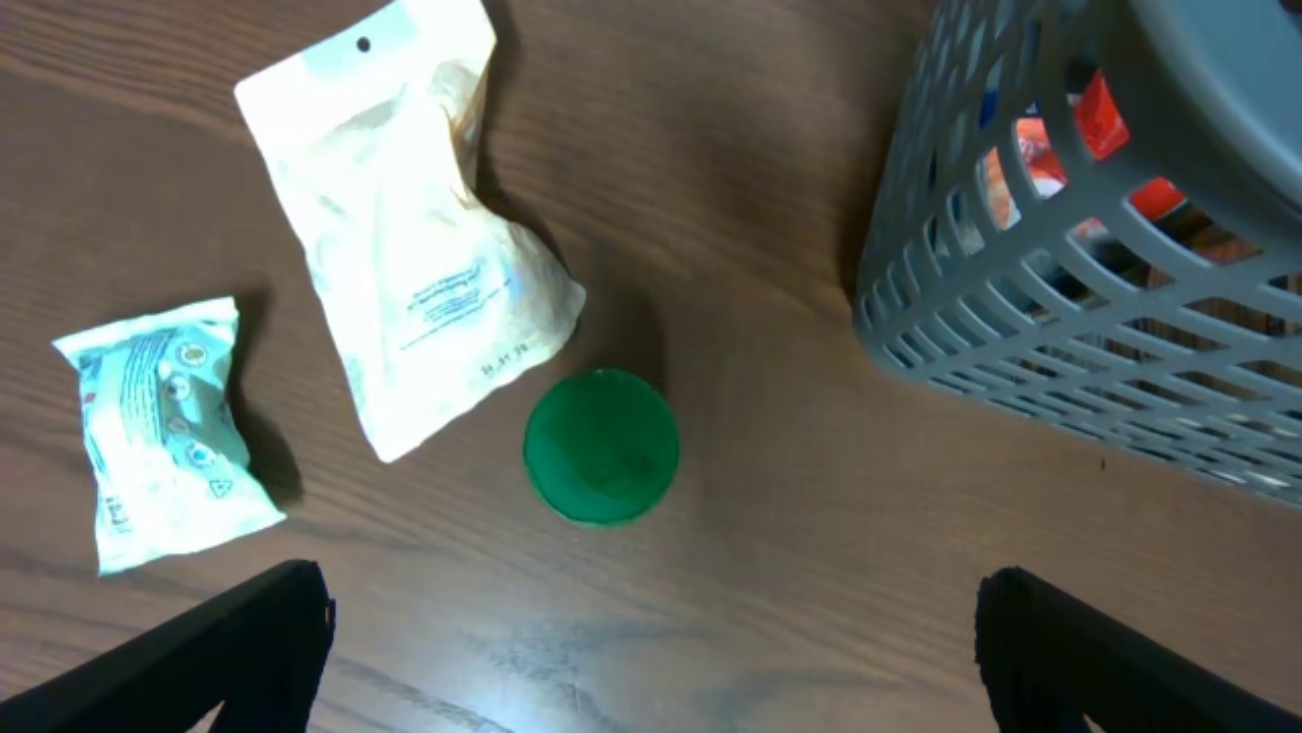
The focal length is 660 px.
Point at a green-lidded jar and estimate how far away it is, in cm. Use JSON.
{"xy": [601, 442], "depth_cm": 27.4}
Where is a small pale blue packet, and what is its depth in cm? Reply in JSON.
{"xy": [157, 424], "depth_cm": 29.2}
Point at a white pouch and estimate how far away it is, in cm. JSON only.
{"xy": [407, 243], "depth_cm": 33.5}
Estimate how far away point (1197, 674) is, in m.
0.064
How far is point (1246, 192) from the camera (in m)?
0.117
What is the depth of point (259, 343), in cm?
35.2
